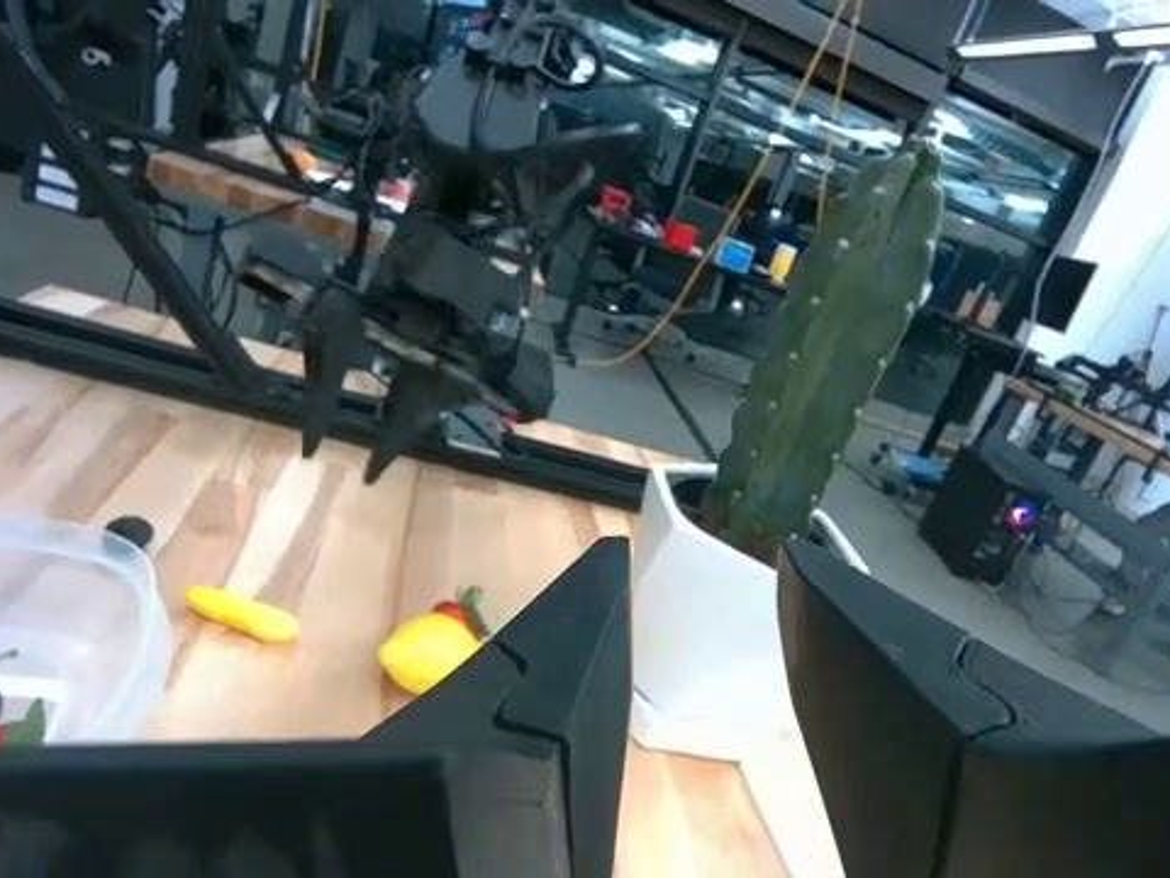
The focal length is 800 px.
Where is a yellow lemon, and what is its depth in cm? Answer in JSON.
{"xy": [435, 642], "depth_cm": 43.2}
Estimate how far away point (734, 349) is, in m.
4.83
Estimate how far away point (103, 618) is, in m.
0.39
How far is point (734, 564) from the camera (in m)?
0.43
